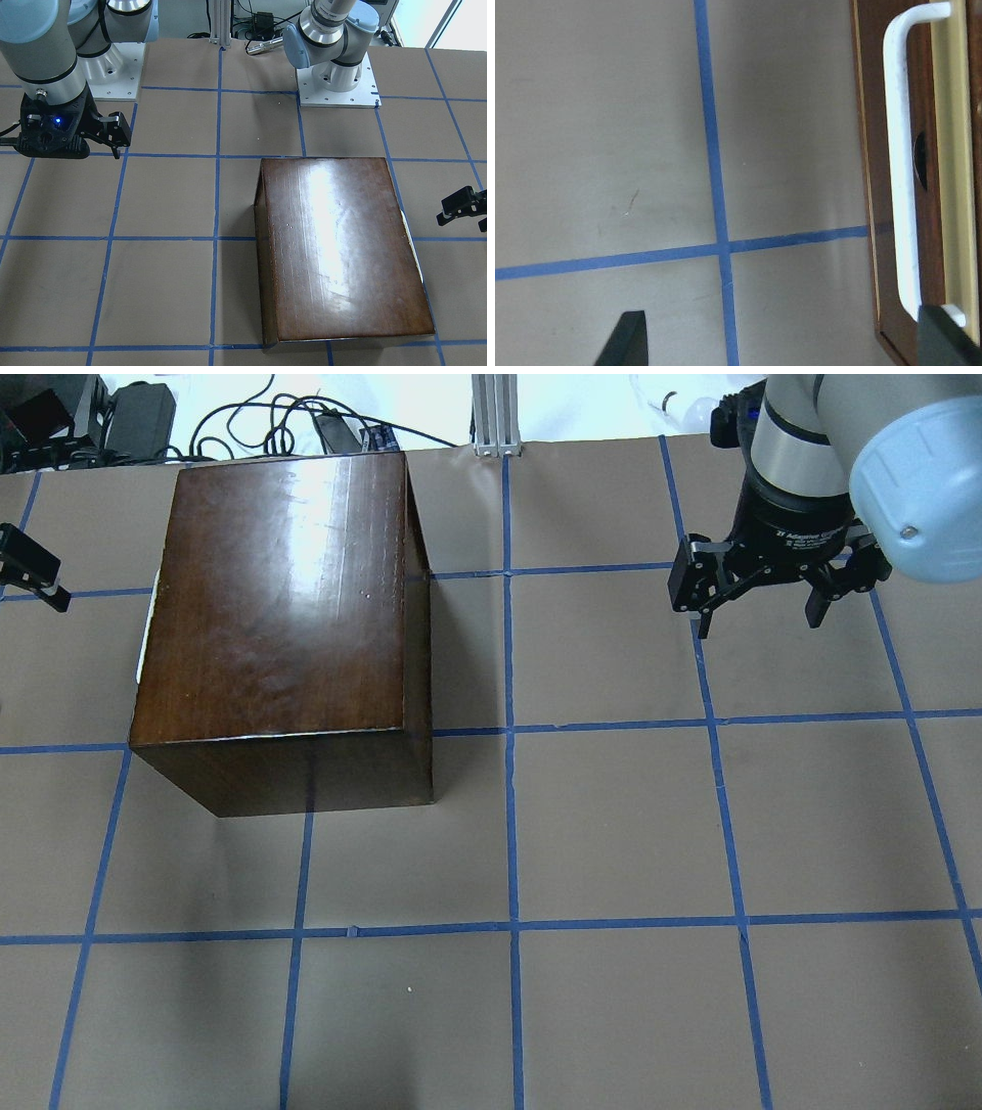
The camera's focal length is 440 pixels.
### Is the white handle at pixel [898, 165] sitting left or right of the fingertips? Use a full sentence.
Aligning the TCP with the white handle at pixel [898, 165] requires a shift to the right.

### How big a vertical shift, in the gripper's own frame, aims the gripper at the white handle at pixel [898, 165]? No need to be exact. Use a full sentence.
To line the gripper up with the white handle at pixel [898, 165] in its own frame, it must move 46 mm up.

